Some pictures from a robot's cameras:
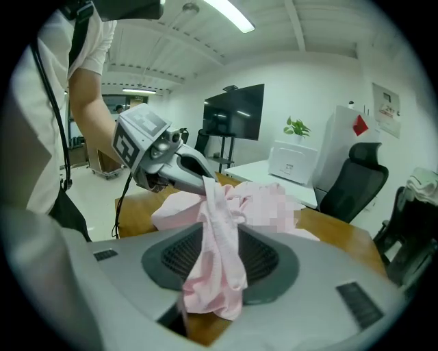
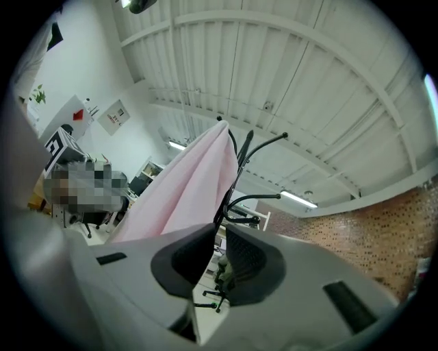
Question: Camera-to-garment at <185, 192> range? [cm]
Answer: Approx. 11.6cm

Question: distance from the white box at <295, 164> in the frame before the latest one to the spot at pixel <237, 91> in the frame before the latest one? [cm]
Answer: Approx. 124.6cm

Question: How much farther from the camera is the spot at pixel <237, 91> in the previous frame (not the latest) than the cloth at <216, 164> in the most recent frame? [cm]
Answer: 103.4cm

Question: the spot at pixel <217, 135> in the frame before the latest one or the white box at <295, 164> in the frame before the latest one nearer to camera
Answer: The white box at <295, 164> in the frame before the latest one

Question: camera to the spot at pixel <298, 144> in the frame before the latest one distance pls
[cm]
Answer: Approx. 69.8cm

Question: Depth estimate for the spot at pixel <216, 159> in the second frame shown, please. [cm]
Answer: Approx. 14.9cm

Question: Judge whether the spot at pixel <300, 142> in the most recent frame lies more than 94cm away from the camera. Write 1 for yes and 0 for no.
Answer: 1

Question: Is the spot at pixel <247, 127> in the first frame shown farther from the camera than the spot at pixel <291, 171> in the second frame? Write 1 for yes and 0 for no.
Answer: 0

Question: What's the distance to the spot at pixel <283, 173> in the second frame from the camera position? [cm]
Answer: Approx. 228.5cm

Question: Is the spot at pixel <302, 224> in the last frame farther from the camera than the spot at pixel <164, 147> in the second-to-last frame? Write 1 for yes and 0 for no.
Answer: 1

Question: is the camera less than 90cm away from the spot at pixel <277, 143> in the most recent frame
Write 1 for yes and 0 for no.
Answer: 0

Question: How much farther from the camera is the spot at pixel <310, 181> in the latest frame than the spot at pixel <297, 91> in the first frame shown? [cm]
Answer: 93.9cm

